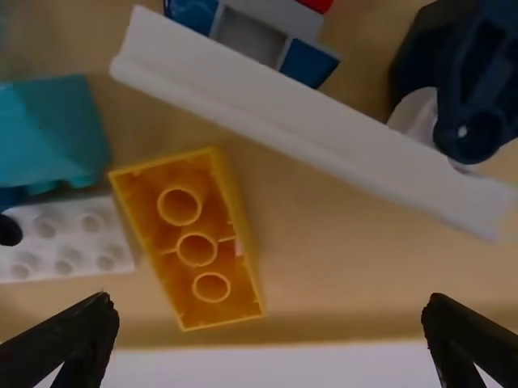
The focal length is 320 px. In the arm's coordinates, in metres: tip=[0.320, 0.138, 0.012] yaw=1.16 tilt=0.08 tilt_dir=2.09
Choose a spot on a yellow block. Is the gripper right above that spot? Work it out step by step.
Yellow block: at (193, 242)
Going straight down, the gripper lands at: (262, 247)
Error right in the picture ~ -0.025 m
Error up in the picture ~ 0.011 m
Picture right, in the arm's axes = (cos(yaw), sin(yaw)) = (cos(1.16), sin(1.16)) = (0.399, 0.917)
Picture up, in the arm's axes = (-sin(yaw), cos(yaw)) = (-0.917, 0.399)
Move = error right * picture right + error up * picture up = -0.025 * (0.399, 0.917) + 0.011 * (-0.917, 0.399) = (-0.020, -0.019) m
Target = tip + move = (0.320, 0.138) + (-0.020, -0.019) = (0.300, 0.119) m
Distance to move = sqrt((-0.020)**2 + (-0.019)**2) = 0.028 m
Lined up (within 0.02 m)? 0.028 >= 0.02, so no
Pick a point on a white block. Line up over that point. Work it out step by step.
White block: at (69, 238)
Going straight down, the gripper lands at: (262, 247)
Error right in the picture ~ -0.073 m
Error up in the picture ~ 0.008 m
Picture right, in the arm's axes = (cos(yaw), sin(yaw)) = (cos(1.16), sin(1.16)) = (0.399, 0.917)
Picture up, in the arm's axes = (-sin(yaw), cos(yaw)) = (-0.917, 0.399)
Move = error right * picture right + error up * picture up = -0.073 * (0.399, 0.917) + 0.008 * (-0.917, 0.399) = (-0.036, -0.064) m
Target = tip + move = (0.320, 0.138) + (-0.036, -0.064) = (0.284, 0.074) m
Distance to move = sqrt((-0.036)**2 + (-0.064)**2) = 0.073 m
Lined up before the move (within 0.02 m)? 0.073 >= 0.02, so no
